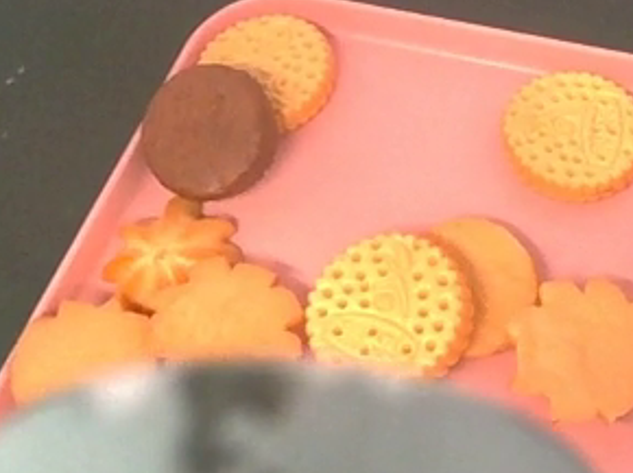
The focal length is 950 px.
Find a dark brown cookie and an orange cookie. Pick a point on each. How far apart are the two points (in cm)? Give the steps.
Dark brown cookie: pixel (208, 127), depth ~ 29.8 cm
Orange cookie: pixel (387, 301), depth ~ 26.8 cm
Offset across the image ~ 7.6 cm
Depth offset = 29.8 - 26.8 = 3.0 cm
Distance = sqrt(offset across the image**2 + depth offset**2) = sqrt(7.6**2 + 3.0**2) = 8.2 cm
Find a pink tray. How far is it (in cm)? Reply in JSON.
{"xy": [393, 162], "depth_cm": 31.3}
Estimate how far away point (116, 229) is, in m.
0.301
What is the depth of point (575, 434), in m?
0.257
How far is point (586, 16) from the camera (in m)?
0.348
